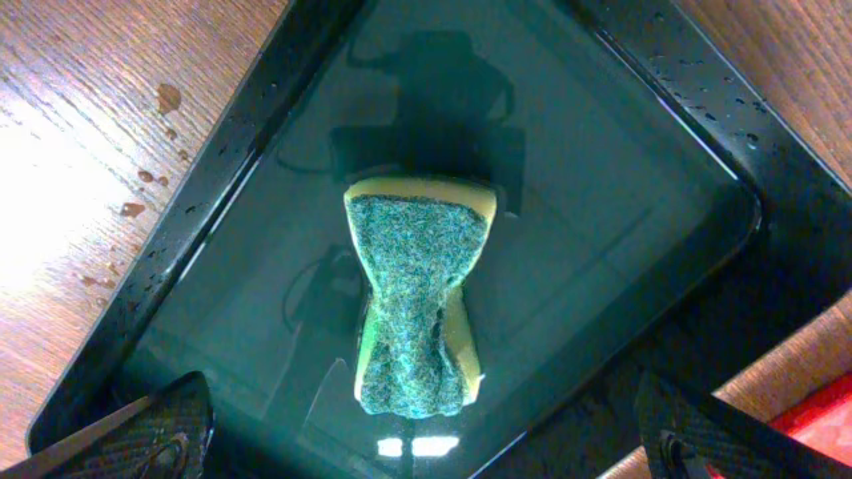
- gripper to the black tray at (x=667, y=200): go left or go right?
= right
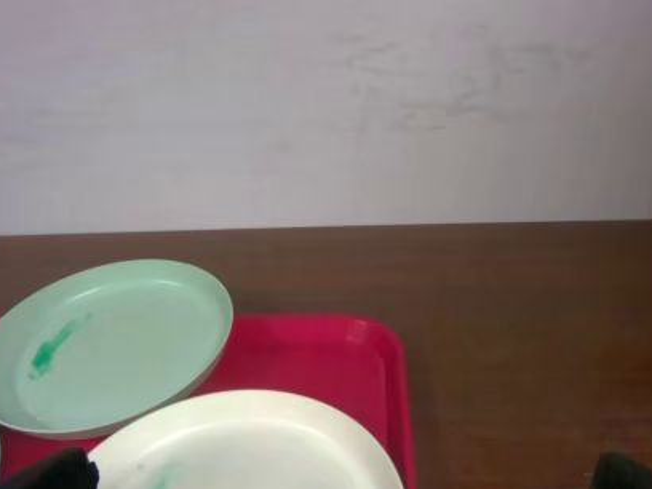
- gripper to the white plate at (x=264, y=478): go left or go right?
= left
